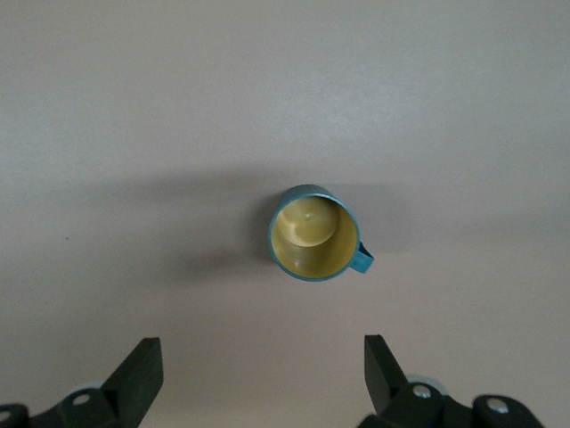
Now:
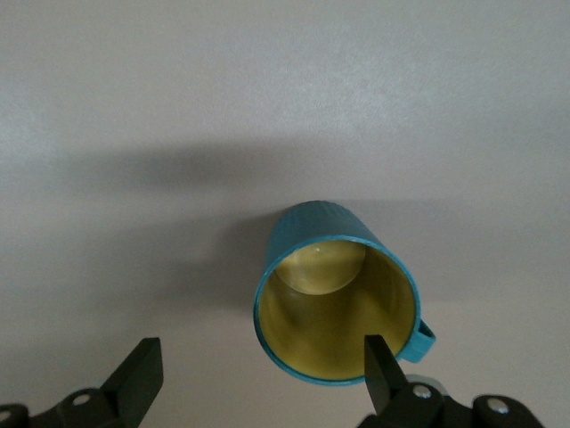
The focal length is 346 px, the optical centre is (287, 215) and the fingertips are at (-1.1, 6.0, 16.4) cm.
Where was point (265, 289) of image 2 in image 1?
[274, 238]
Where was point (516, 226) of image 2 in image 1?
[440, 200]
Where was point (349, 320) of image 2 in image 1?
[327, 254]
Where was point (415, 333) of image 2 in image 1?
[357, 252]
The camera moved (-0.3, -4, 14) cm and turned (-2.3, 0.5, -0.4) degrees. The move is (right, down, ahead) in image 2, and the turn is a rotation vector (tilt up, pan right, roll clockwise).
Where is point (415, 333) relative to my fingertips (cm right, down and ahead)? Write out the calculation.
Same point in image 1: (357, 252)
Lens distortion: small
Without the rotation = (357, 252) rotated by (2.3, -0.5, 0.4) degrees = (353, 238)
Disparity in y = 238 - 333 = -95 px
Pixels from centre = 238 - 215 = 23 px
Depth = (focal length * move down - pixels from centre * move ahead) / disparity = (346 * (-4) - 23 * 14) / (-95) = (-1384 - 322) / (-95) = -1706 / (-95) = 18.0 cm
Right of the camera = (x - centre x) * depth / focal length = (415 - 287) * 18.0 / 346 = 6.7 cm
Down from the camera = (y - centre y) * depth / focal length = (333 - 215) * 18.0 / 346 = 6.1 cm
From the fingertips = (right, down, depth) - fingertips = (6.7, 6.1, 18.0) - (-1.1, 6.0, 16.4) = (7.8, 0.1, 1.6) cm
Between the fingers? no
